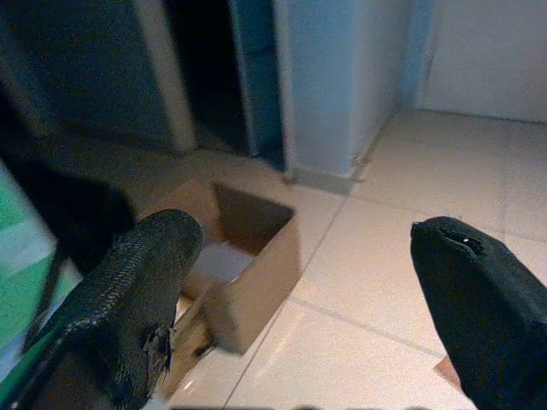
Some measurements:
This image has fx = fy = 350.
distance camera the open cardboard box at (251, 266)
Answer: 31.2 inches
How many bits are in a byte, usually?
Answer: eight
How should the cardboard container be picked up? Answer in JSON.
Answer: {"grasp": "pinch one upright side wall", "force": "gentle, to avoid crushing it", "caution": "keep it level, as there may be things inside"}
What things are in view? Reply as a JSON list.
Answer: ["open box", "tiled floor", "wall", "doorway", "green surface", "two dark gripper fingers"]
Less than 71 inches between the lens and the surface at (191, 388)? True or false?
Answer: true
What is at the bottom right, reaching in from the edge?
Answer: a dark gripper finger
